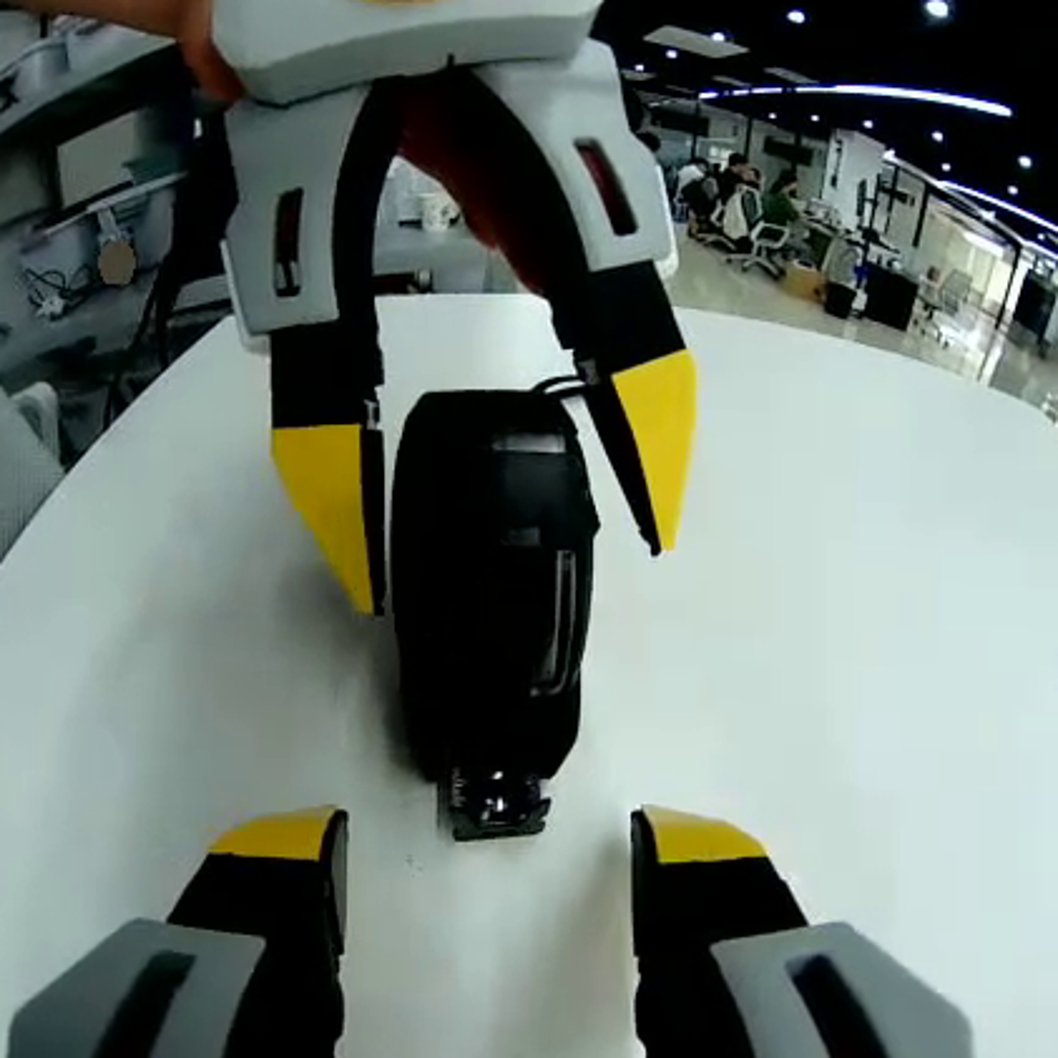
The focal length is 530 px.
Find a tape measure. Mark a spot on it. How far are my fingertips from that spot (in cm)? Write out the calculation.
Where the fingertips would meet: pixel (491, 808), depth ≈ 12.5 cm
Tape measure: pixel (496, 566), depth ≈ 10.7 cm
Ahead = object depth - fingertip depth = 10.7 - 12.5 = -1.8 cm
Right of the fingertips ≈ 0.0 cm
Down from the fingertips ≈ -6.1 cm
Distance = √(ahead² + right² + down²) = √((-1.8)² + 0.0² + (-6.1)²) = 6.4 cm
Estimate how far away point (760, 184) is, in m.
3.921
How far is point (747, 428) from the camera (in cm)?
28.9
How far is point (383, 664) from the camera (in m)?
0.171
